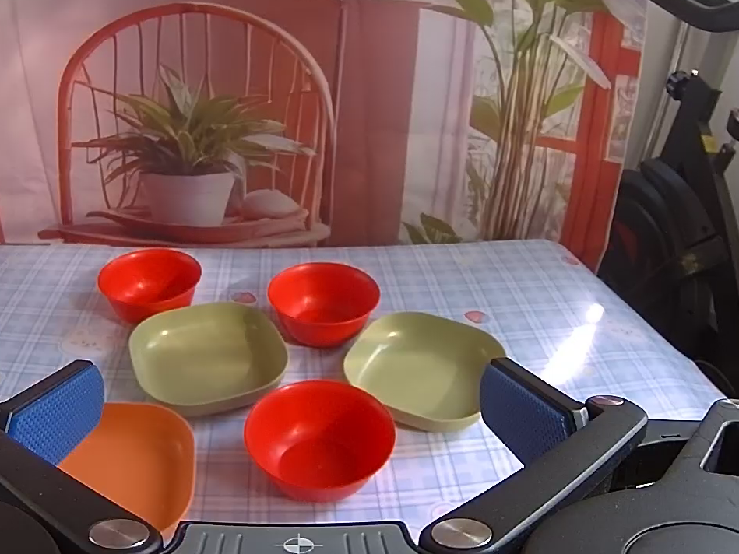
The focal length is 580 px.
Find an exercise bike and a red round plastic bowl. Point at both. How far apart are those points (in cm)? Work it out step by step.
Exercise bike: pixel (675, 261), depth ≈ 82.7 cm
Red round plastic bowl: pixel (147, 282), depth ≈ 68.1 cm
Offset across the image ≈ 81.8 cm
Depth offset = 82.7 - 68.1 = 14.6 cm
Total distance = √(offset across the image² + depth offset²) = √(81.8² + 14.6²) = 83.1 cm
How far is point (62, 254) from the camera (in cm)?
77.3
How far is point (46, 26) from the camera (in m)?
0.743
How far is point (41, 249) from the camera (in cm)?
78.6
